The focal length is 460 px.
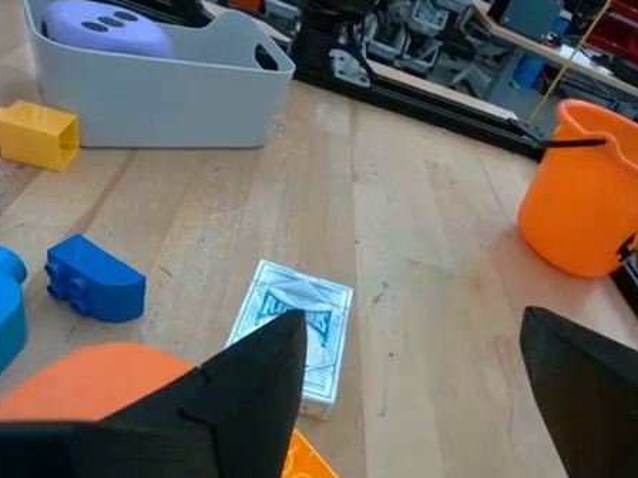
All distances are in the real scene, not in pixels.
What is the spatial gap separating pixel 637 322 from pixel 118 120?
1.641ft

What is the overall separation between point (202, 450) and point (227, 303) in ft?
0.816

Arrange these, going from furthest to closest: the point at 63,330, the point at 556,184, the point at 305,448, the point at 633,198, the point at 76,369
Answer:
the point at 556,184 > the point at 633,198 > the point at 63,330 > the point at 305,448 > the point at 76,369

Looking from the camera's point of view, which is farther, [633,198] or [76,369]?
[633,198]

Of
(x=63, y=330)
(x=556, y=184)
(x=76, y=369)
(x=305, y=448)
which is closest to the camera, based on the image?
(x=76, y=369)

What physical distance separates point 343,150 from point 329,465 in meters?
0.345

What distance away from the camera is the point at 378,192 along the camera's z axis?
0.460 m

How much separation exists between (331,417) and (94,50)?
0.990ft

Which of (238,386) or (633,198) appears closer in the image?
(238,386)

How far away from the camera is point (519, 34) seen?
1.953m

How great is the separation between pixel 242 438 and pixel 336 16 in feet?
1.933

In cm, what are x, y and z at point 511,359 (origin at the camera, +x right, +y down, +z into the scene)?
(14.7, 9.2, 33.4)

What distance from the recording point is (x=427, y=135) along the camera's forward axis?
604 millimetres

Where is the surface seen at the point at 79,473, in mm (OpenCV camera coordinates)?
(-19, 18, 38)

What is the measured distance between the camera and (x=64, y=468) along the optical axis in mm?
37

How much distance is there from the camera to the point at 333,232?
38.9 cm

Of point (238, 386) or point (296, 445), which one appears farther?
point (296, 445)

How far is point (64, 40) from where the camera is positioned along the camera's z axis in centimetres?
34.5

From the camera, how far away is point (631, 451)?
6.2cm

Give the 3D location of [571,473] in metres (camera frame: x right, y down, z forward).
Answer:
(0.047, 0.043, 0.079)

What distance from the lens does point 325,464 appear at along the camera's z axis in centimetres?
21.5

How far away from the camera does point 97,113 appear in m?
0.361

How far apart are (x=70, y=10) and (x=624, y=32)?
4.333 m
